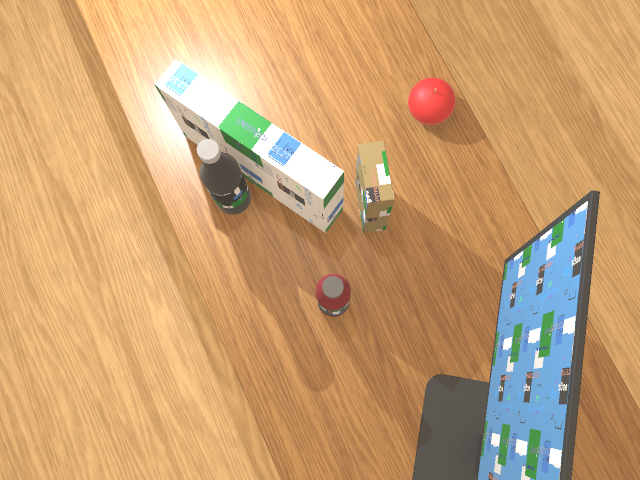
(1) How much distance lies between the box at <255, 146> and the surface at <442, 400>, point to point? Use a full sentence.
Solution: Taking depth into account, the box at <255, 146> and the surface at <442, 400> are 48.5 cm apart.
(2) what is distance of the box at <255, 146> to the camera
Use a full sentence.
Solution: The depth of the box at <255, 146> is 94.3 cm.
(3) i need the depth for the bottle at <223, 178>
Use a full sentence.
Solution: From the lens, the bottle at <223, 178> is about 97.5 cm away.
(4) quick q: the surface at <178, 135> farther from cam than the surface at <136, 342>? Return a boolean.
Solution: False
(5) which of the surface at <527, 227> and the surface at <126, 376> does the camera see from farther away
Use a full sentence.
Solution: For the surface at <527, 227> versus the surface at <126, 376>, the deeper object is the surface at <126, 376>.
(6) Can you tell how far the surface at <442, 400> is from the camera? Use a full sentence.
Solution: The range from the camera to the surface at <442, 400> is 104.4 cm.
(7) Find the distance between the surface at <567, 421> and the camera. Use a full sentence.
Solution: The image puts the surface at <567, 421> at a depth of 62.7 cm.
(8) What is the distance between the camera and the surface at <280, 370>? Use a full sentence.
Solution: The range from the camera to the surface at <280, 370> is 107.1 cm.
